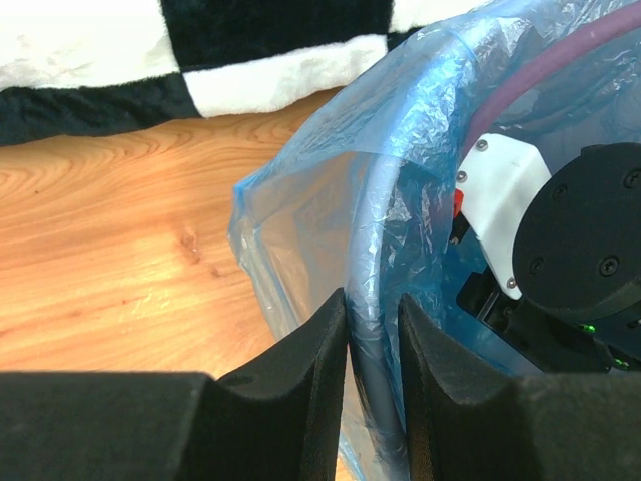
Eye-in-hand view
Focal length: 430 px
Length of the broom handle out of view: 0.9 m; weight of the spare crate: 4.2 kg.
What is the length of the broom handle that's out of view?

The broom handle is 0.9 m long.

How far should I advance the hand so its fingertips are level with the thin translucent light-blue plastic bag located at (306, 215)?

2.8 cm

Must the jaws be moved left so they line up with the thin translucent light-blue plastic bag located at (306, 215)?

yes

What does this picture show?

A dark gripper holds the edge of a translucent blue plastic bag above a wooden surface, with a black and white mechanical device beside it.

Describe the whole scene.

Two dark gripper fingers at the bottom are closed around the edge of a translucent blue plastic bag over a wood-grain surface. A black and white checked plush fabric lies along the top. On the right is a black and white mechanical device with screws and a purplish tube curving above it.

